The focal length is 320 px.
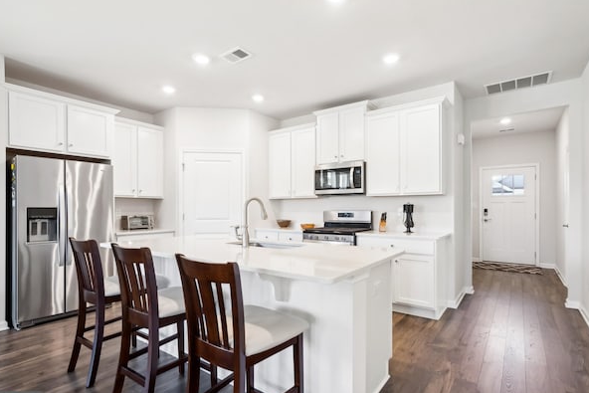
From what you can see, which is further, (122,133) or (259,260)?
(122,133)

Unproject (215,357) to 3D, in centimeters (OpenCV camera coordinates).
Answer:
(-35, 71, 141)

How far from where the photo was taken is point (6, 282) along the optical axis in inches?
123

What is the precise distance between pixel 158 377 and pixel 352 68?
129 inches

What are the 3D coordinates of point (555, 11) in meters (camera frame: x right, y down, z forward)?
(1.95, -1.38, 2.46)

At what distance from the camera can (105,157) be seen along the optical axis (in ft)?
12.9

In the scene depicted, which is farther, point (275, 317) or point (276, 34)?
point (276, 34)

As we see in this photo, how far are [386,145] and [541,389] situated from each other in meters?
2.72

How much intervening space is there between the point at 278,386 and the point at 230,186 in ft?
10.8

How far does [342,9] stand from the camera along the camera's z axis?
2426 mm

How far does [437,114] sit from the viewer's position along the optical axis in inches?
144

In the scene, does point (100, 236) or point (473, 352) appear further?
point (100, 236)

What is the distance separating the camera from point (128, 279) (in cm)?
187

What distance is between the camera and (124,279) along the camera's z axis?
1.87 m

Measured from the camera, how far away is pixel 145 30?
8.81ft

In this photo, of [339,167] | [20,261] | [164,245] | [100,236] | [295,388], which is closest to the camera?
[295,388]

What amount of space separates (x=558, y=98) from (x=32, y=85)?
614 centimetres

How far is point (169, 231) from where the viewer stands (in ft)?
15.3

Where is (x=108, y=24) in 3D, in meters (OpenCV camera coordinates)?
(-1.48, -1.37, 2.60)

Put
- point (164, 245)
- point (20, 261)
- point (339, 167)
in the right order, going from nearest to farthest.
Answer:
point (164, 245)
point (20, 261)
point (339, 167)

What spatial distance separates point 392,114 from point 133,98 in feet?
11.2

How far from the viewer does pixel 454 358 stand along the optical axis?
2.51 m

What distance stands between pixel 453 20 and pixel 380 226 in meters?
2.38
